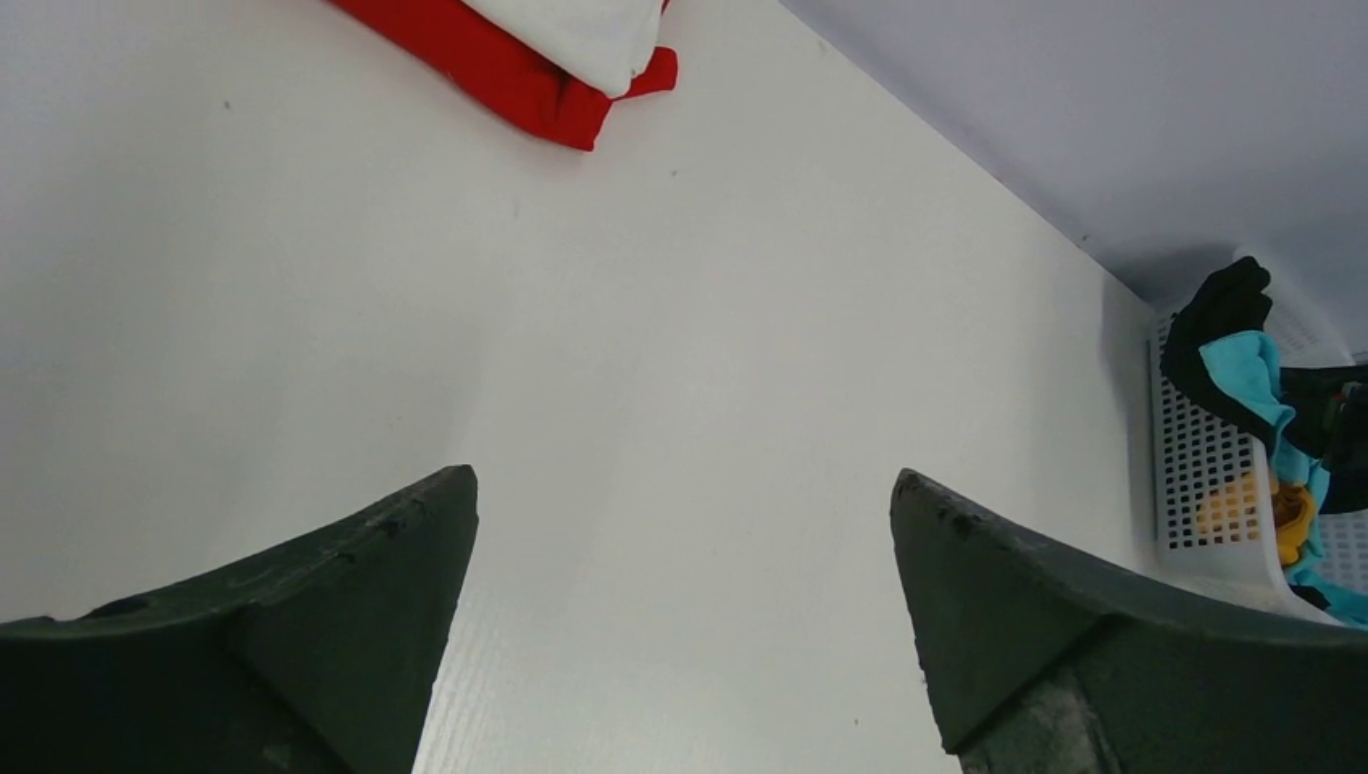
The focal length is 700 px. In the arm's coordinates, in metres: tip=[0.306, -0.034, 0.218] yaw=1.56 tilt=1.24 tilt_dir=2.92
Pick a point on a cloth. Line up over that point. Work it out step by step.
Cloth: at (439, 31)
Where the gripper would land: (445, 548)
Offset right in the picture ~ -0.037 m
Offset up in the picture ~ 0.258 m
Picture right, in the arm's axes = (cos(yaw), sin(yaw)) = (cos(1.56), sin(1.56)) = (0.011, 1.000)
Picture up, in the arm's axes = (-sin(yaw), cos(yaw)) = (-1.000, 0.011)
Move = offset right * picture right + offset up * picture up = -0.037 * (0.011, 1.000) + 0.258 * (-1.000, 0.011) = (-0.258, -0.034) m
Goal = tip + move = (0.306, -0.034) + (-0.258, -0.034) = (0.048, -0.068) m
Distance to move = sqrt((-0.258)**2 + (-0.034)**2) = 0.260 m
Already lined up (within 0.02 m)? 0.260 >= 0.02, so no
